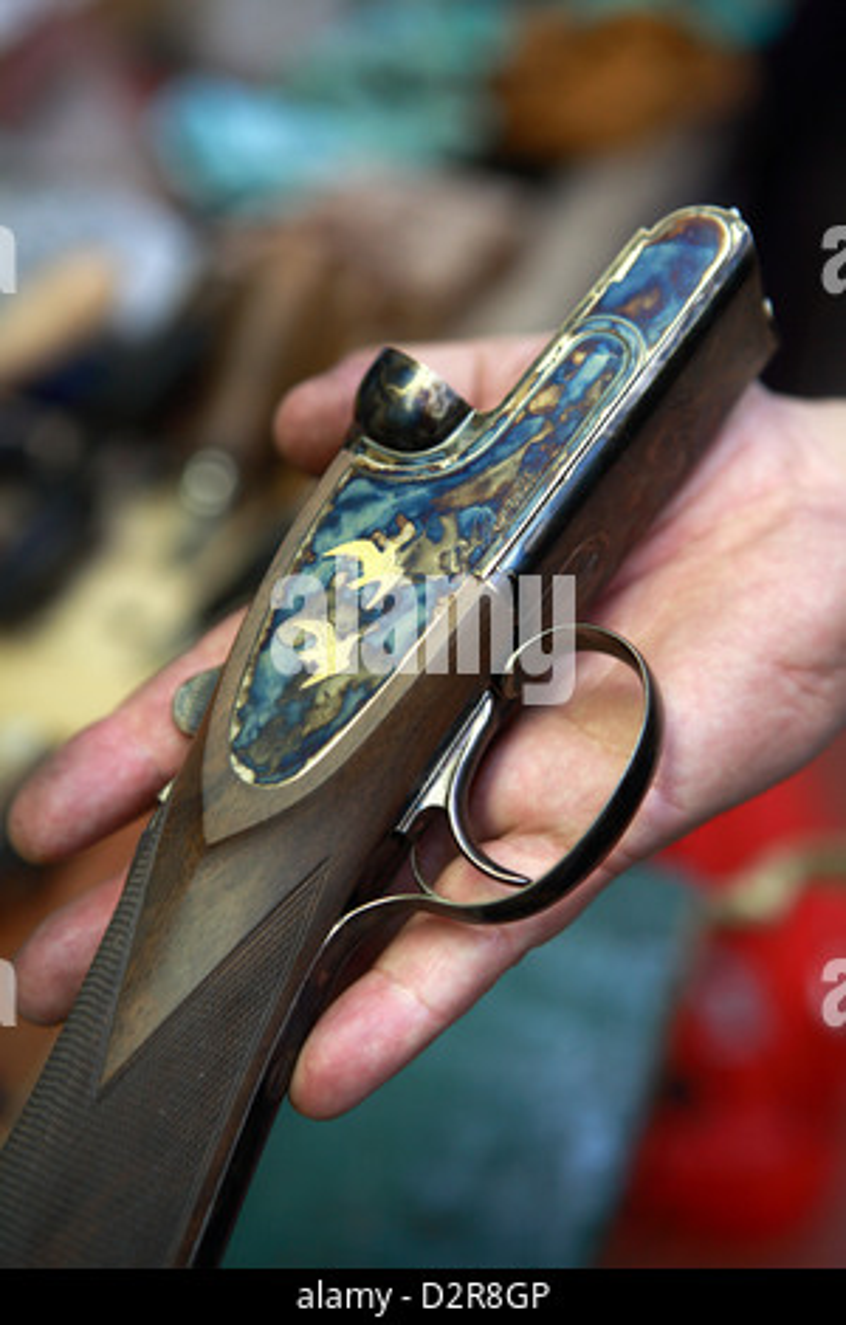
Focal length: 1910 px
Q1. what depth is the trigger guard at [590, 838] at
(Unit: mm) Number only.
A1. 351

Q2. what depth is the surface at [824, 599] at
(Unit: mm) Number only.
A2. 411

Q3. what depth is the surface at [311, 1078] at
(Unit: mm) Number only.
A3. 354

